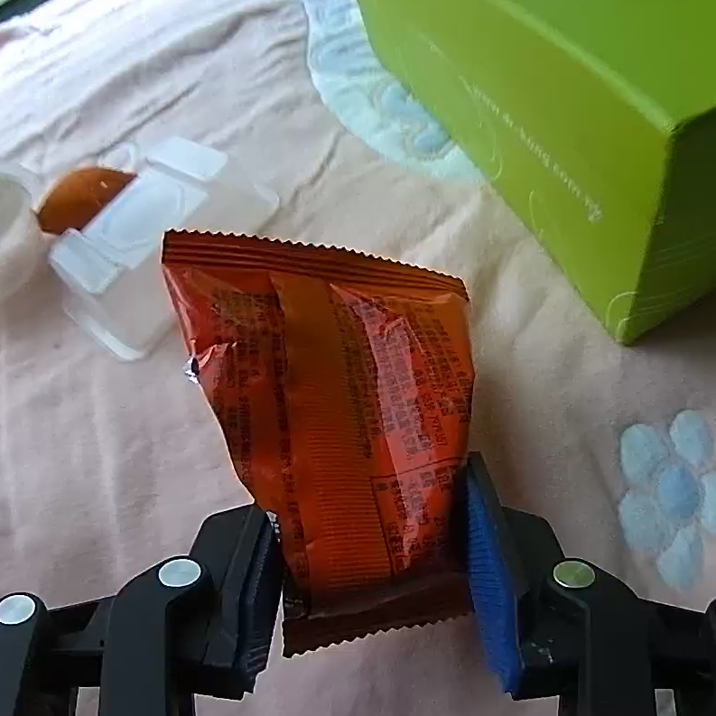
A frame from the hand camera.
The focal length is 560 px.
Hey, how wide's the orange snack wrapper near (333, 360) in inches? No need to be exact. Answer in JSON. -> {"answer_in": 2}
please estimate depth for the orange snack wrapper near (333, 360)
Answer in inches. No need to be exact. Answer in JSON. -> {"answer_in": 5}
i need the depth for the lime green box near (669, 79)
Answer in inches. No need to be exact. Answer in JSON. -> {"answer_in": 4}
